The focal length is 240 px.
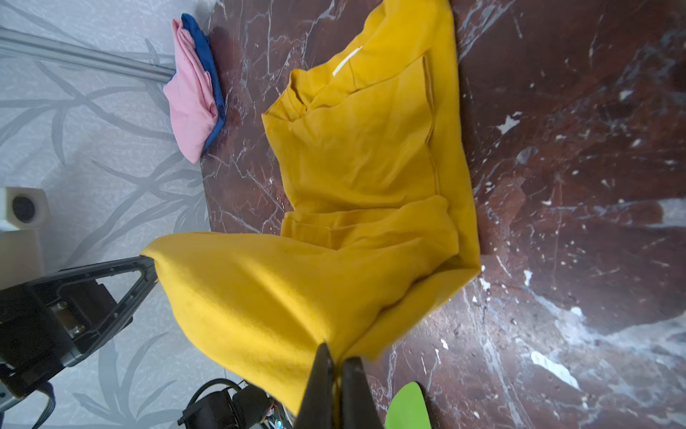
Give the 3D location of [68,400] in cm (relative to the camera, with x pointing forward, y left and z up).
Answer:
(53.5, 59.2, -38.5)

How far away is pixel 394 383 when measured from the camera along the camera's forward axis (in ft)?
0.869

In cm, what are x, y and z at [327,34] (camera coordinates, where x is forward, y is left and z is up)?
(27.6, 0.7, 19.5)

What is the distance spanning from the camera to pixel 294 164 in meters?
0.321

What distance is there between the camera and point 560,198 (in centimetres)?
15.1

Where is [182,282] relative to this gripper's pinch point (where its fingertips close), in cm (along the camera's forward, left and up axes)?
(5.4, 9.2, 1.2)

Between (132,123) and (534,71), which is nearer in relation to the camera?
(534,71)

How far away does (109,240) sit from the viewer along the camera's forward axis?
0.604 meters

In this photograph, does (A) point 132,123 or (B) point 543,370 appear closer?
(B) point 543,370

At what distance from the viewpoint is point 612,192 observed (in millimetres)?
136

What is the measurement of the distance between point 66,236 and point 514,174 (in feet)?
2.760

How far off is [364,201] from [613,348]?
0.619ft

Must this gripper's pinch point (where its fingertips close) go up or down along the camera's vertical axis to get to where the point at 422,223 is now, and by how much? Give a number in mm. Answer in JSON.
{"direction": "up", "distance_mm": 45}

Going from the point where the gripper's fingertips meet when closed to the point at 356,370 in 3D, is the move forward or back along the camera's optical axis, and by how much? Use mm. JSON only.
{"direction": "back", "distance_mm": 18}

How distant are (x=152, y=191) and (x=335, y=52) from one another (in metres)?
0.653

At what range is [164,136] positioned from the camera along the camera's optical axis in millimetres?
702

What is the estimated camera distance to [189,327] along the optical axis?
0.146 m

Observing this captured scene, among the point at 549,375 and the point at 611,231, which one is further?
the point at 549,375

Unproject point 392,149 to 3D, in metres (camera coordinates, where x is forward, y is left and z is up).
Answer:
(0.221, -0.053, 0.057)

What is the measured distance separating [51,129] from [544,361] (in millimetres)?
929

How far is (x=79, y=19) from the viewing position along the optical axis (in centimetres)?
51.2

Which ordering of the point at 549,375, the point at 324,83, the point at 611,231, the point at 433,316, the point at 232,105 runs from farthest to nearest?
the point at 232,105 > the point at 324,83 > the point at 433,316 > the point at 549,375 > the point at 611,231

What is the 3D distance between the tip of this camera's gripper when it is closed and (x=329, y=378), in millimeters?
21

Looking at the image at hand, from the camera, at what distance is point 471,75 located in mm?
179

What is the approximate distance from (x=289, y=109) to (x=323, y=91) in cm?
6.5

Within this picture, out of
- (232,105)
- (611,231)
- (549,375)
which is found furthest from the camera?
(232,105)

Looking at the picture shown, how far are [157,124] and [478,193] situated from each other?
32.73 inches
